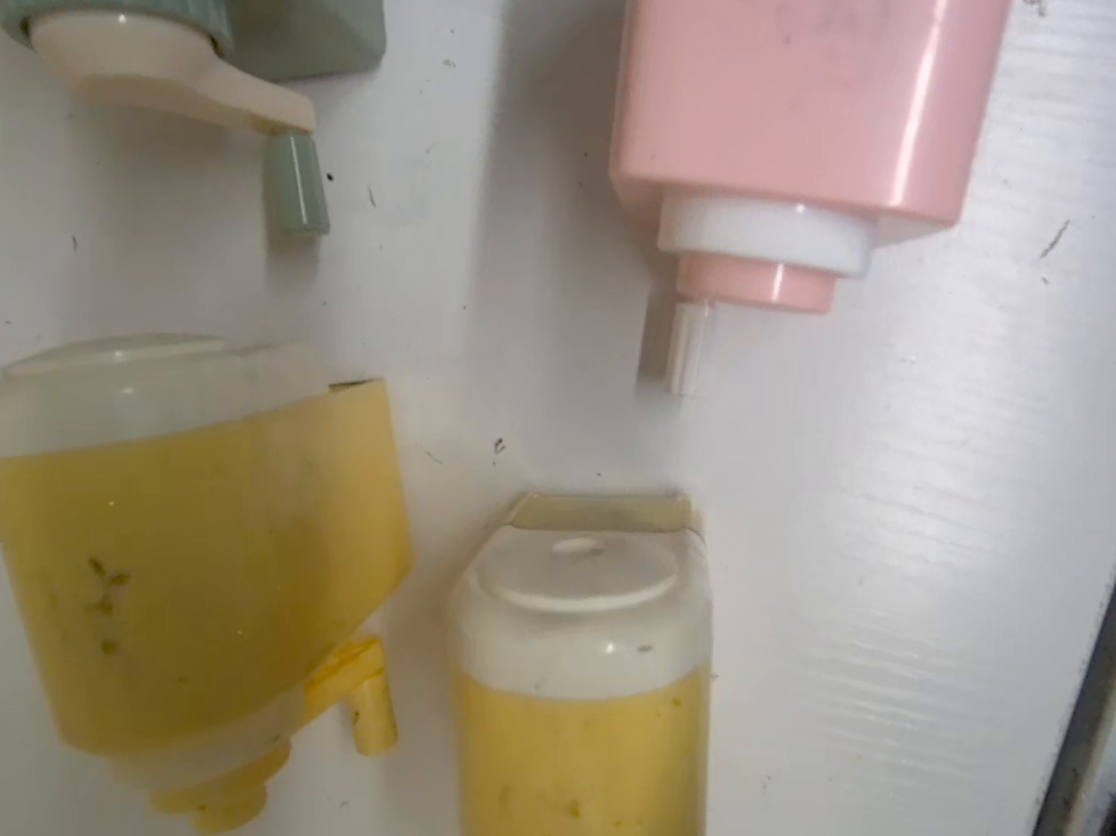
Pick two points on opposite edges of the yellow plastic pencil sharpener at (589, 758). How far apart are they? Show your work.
Real size ≈ 4.1 cm
Edge pixels: (458, 760), (708, 757)
Apparent size = √((708 − 458)² + (760 − 757)²) = 250 px
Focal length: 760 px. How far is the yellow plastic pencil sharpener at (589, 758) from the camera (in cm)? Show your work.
Distance from the camera = focal length × real size / apparent size = 760 × 4.1 / 250 = 12.5 cm
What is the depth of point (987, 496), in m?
0.19
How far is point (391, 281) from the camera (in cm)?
18.9
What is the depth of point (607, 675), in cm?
11.5
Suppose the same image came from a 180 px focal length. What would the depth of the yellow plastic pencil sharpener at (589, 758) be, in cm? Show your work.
Distance from the camera = focal length × real size / apparent size = 180 × 4.1 / 250 = 3.0 cm
